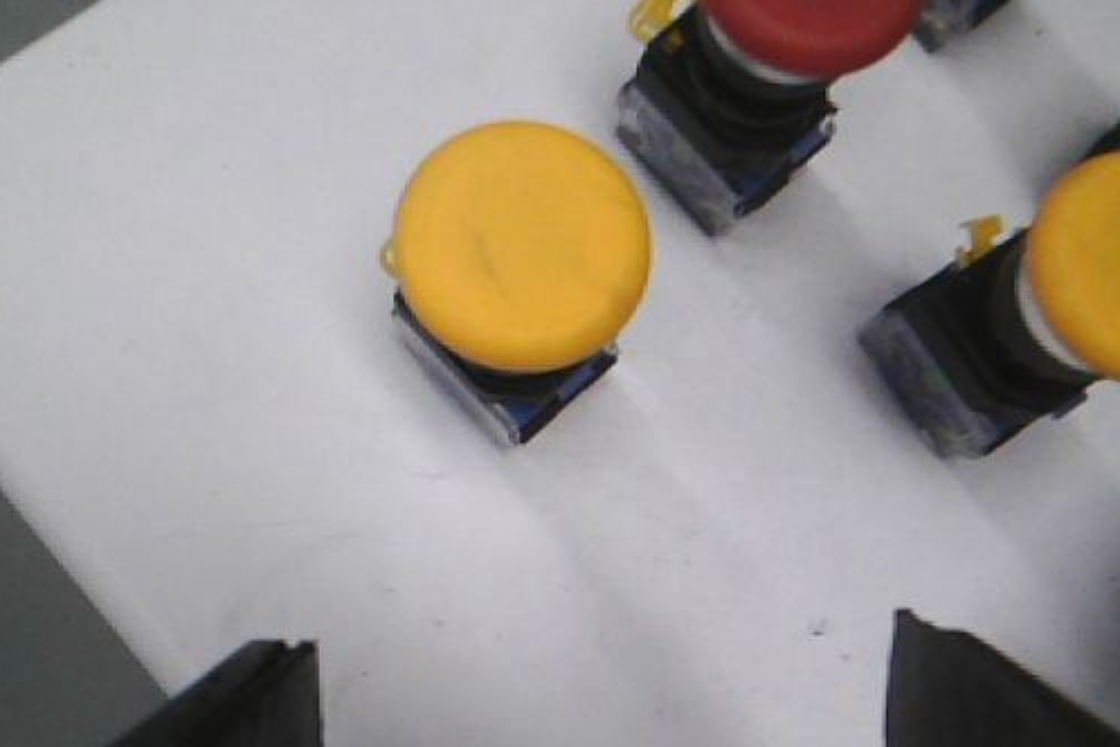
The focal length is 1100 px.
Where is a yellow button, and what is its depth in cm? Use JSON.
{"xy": [518, 255], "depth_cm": 15.9}
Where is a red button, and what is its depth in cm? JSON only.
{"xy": [817, 19], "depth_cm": 17.1}
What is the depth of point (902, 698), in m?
0.121
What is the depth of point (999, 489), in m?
0.243
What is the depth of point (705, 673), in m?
0.228
